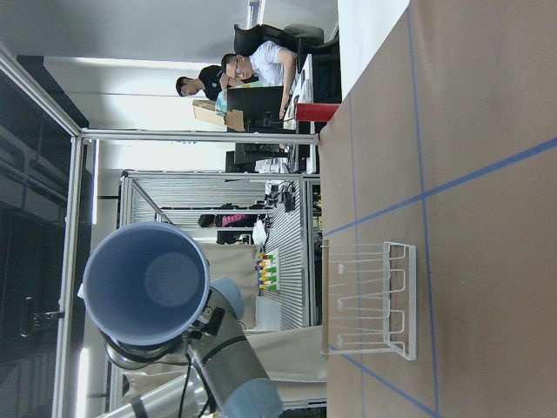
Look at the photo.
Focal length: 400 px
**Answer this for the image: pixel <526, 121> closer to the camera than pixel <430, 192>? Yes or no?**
Yes.

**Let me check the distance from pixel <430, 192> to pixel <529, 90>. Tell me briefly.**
Roughly 10.8 in.

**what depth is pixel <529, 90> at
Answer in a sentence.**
The depth is 20.0 in.

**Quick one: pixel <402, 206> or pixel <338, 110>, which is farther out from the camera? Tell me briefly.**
Looks like pixel <338, 110>.

